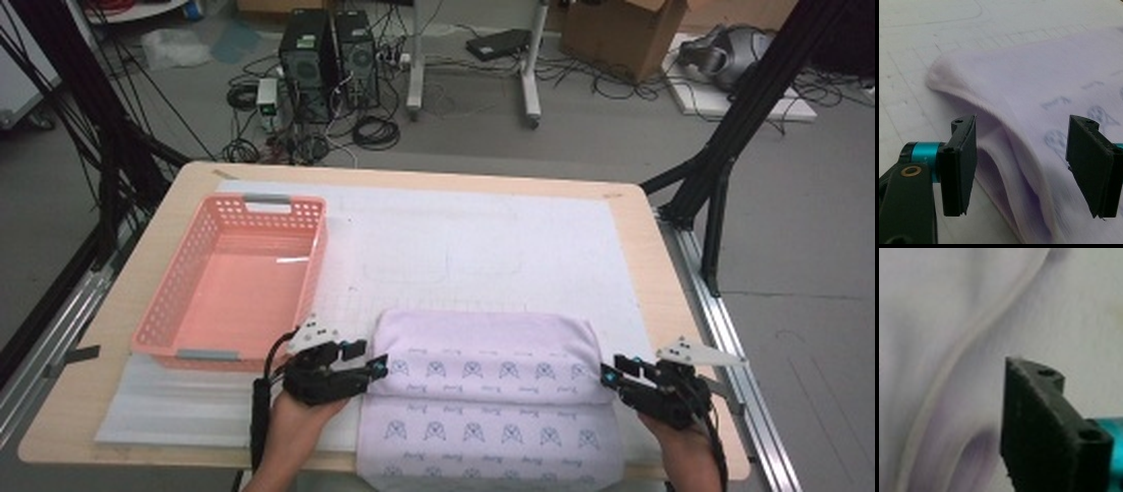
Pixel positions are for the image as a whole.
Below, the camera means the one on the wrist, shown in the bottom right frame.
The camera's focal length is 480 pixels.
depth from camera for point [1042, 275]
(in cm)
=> 18.3
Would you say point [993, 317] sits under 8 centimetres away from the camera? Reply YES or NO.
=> NO
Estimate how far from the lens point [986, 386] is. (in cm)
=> 14.8
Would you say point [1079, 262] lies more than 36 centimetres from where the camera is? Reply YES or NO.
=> NO
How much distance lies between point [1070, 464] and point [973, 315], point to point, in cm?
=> 9.4
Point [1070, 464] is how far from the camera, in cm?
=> 7.6
